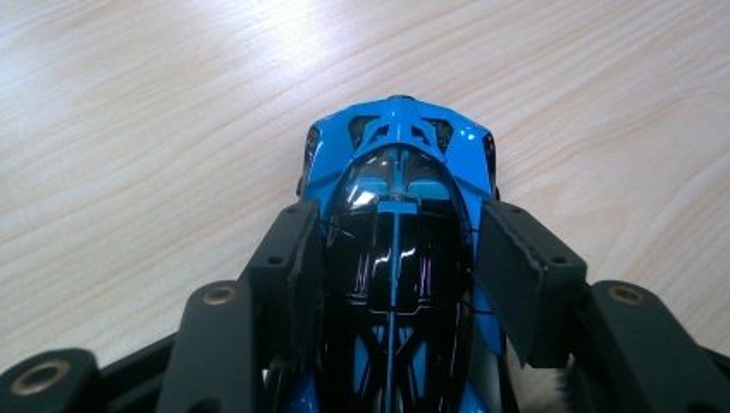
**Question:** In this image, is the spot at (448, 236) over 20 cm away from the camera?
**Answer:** No

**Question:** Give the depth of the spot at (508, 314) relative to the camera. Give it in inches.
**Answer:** 3.1

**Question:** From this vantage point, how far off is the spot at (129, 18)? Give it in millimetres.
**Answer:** 206

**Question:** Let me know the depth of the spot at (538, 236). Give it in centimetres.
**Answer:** 7.7

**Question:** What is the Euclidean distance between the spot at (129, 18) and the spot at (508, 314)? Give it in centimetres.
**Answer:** 24.3

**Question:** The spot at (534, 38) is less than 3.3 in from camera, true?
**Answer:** No

